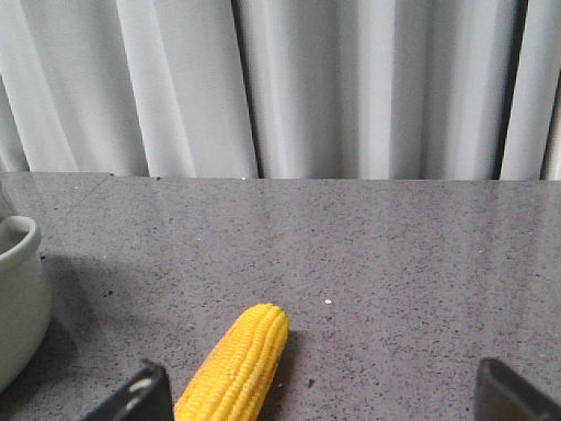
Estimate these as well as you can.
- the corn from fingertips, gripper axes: left by 60 mm, down by 131 mm, forward by 175 mm
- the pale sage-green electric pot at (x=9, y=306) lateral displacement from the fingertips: left by 219 mm
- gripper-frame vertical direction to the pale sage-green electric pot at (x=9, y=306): down
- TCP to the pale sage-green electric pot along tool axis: 251 mm
